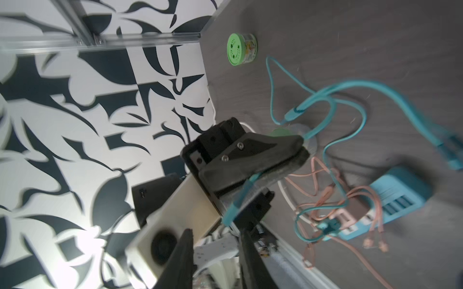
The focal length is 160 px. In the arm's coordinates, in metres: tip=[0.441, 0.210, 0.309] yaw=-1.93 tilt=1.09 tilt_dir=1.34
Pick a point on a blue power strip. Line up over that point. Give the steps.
Blue power strip: at (404, 193)
Where the gripper would land: (426, 127)
Offset right in the picture ≈ 0.023 m (measured parallel to the ground, though from here the point appears left of the landing spot)
Offset up in the picture ≈ -0.073 m
Picture right, in the arm's axes = (cos(yaw), sin(yaw)) = (cos(-1.93), sin(-1.93)) = (-0.352, -0.936)
Picture up, in the arm's axes = (-sin(yaw), cos(yaw)) = (0.936, -0.352)
Move = offset right * picture right + offset up * picture up = 0.023 * (-0.352, -0.936) + (-0.073) * (0.936, -0.352) = (-0.076, 0.004) m
Goal = tip + move = (0.441, 0.210) + (-0.076, 0.004) = (0.365, 0.214) m
Length of the move = sqrt((-0.076)^2 + 0.004^2) = 0.076 m
Already lined up (within 0.02 m)? 0.076 >= 0.02, so no
